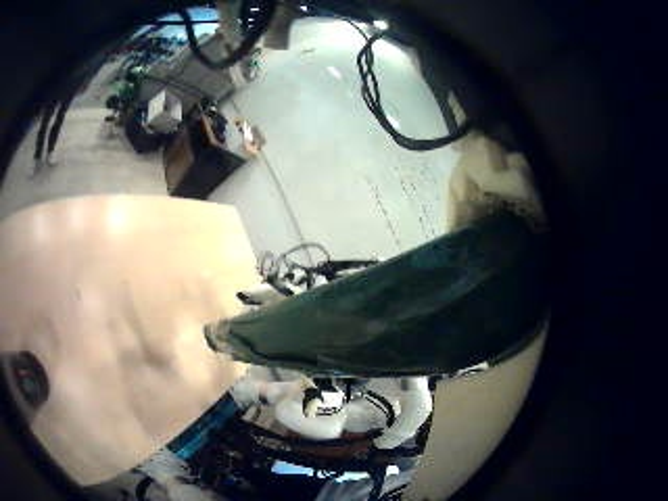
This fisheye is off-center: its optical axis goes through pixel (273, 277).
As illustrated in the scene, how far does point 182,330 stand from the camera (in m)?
0.428

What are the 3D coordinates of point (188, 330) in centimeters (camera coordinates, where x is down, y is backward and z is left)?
(16.9, -44.5, 26.3)

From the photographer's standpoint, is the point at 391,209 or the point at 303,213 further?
the point at 303,213

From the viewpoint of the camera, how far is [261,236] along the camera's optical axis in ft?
4.360

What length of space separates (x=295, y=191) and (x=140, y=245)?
109.5cm

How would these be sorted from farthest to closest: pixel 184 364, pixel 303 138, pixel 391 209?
pixel 303 138 > pixel 391 209 > pixel 184 364

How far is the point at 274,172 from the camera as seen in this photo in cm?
114.9

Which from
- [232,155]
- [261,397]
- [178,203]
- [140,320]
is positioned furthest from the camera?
[232,155]

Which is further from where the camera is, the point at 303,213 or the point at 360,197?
the point at 303,213

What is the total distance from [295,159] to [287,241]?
673 mm

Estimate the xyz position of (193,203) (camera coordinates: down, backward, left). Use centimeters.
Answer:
(-32.4, -59.8, 34.5)

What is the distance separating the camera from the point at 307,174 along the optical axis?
1036 mm

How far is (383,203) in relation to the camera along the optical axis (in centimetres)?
84.3

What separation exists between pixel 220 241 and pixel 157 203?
0.307m

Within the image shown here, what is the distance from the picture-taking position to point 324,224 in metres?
1.069

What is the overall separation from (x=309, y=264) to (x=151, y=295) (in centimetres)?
102.0

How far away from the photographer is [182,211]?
0.543m

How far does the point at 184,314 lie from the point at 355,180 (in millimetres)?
1247

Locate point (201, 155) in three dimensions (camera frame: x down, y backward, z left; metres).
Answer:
(-0.979, -0.975, 0.564)

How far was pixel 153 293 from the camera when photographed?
0.387 meters

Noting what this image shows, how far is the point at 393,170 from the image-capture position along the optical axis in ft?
2.423

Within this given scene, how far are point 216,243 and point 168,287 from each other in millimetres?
297
